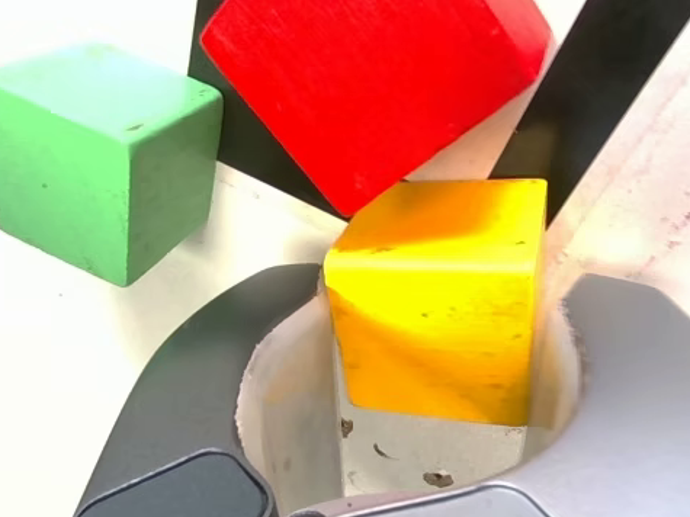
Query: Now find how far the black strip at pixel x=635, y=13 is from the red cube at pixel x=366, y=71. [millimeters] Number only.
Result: 57
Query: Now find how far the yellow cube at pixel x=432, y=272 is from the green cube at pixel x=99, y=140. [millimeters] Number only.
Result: 73
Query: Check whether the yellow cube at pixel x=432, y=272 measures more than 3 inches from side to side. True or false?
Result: false
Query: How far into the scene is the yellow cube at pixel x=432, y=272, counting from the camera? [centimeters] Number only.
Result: 10.5
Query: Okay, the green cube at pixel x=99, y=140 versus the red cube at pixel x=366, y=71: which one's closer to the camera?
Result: red cube
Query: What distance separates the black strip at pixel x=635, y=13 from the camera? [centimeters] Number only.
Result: 10.5
